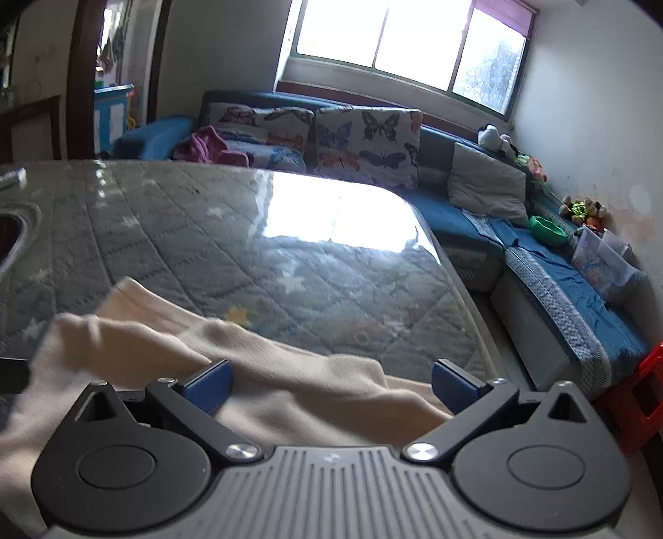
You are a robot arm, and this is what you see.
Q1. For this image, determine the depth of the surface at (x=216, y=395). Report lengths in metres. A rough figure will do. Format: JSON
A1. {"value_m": 0.11}

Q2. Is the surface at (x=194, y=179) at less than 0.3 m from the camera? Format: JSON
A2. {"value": false}

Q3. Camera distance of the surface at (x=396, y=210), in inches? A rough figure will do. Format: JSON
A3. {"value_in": 17}

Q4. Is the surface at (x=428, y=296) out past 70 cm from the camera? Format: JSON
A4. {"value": false}

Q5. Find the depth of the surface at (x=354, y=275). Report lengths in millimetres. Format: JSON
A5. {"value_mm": 275}

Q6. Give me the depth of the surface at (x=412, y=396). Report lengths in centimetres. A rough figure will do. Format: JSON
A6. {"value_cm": 15}

